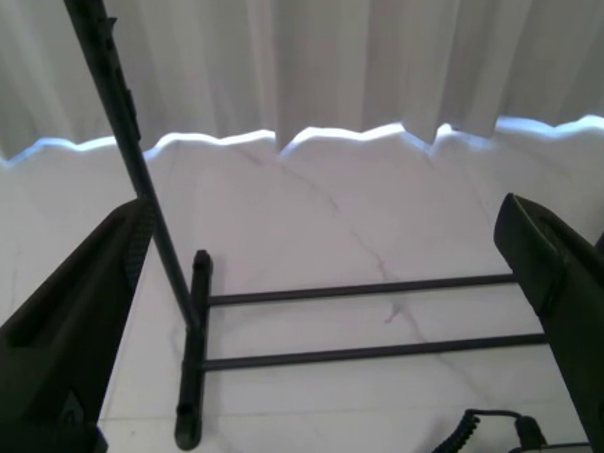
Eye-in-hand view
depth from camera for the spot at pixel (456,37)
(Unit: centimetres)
113.1 cm.
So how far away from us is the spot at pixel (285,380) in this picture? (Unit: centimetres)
80.8 cm.
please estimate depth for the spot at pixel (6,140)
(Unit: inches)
49.3 in.
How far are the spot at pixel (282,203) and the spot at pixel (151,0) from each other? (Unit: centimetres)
58.8 cm.
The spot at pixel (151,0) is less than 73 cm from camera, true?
No.
